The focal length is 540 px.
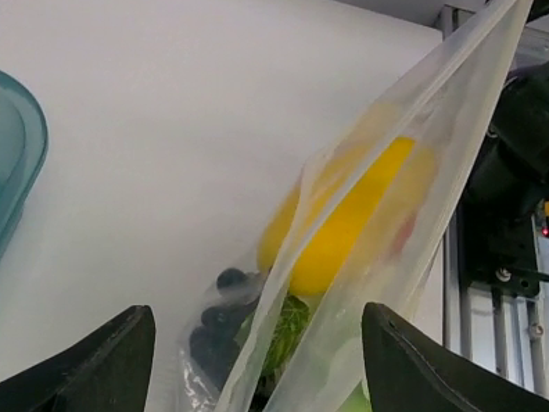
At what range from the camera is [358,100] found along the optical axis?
22.77 inches

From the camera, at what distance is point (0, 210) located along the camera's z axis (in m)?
0.328

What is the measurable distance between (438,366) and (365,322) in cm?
5.0

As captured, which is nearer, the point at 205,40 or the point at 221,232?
the point at 221,232

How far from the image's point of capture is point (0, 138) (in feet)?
1.341

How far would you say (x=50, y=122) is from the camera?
0.480m

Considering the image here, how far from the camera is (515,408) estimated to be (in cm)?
8.1

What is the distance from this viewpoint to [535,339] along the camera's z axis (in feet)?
1.462

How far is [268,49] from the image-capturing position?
59.8 centimetres

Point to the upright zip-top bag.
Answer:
[412,153]

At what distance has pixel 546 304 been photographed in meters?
0.453

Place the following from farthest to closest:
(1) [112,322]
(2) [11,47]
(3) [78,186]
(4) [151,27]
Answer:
1. (4) [151,27]
2. (2) [11,47]
3. (3) [78,186]
4. (1) [112,322]

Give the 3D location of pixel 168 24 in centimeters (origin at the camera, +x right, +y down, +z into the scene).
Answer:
(-11.4, -19.3, 58.9)

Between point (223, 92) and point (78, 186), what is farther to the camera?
point (223, 92)

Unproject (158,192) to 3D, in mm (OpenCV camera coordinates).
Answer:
(-98, -11, 459)

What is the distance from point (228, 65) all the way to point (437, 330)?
1.086 feet

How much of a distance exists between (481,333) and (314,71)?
0.316 meters

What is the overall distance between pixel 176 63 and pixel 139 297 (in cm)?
26.5
